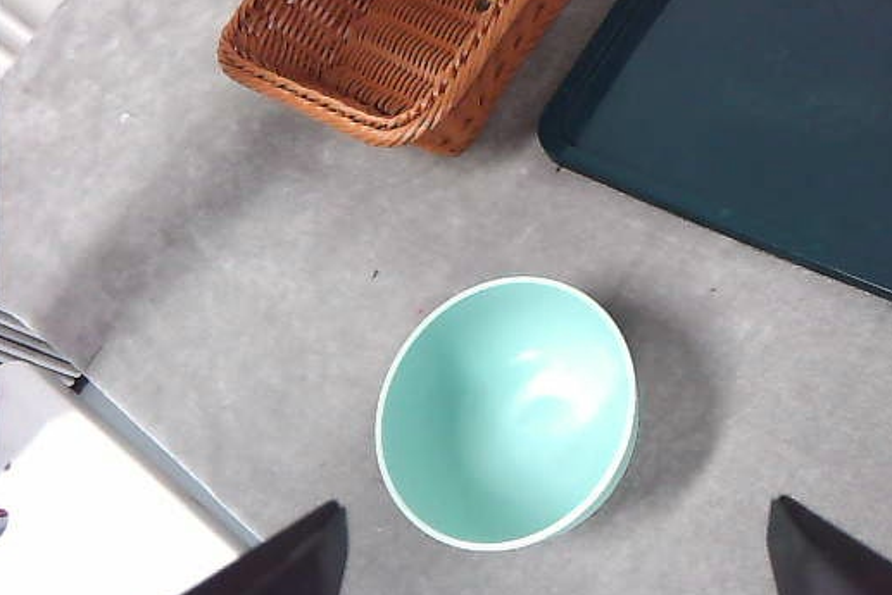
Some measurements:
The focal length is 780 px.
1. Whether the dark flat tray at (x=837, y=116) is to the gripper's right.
Yes
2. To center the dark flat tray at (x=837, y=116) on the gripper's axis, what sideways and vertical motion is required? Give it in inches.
5.3in to the right, 1.4in up
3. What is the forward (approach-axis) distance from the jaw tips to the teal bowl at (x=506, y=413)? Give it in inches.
9.5in
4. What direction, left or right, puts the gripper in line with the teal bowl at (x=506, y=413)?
Left
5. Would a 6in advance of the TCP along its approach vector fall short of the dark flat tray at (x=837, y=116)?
Yes
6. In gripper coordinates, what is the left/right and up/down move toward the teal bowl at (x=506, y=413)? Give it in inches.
1.0in to the left, 4.0in down
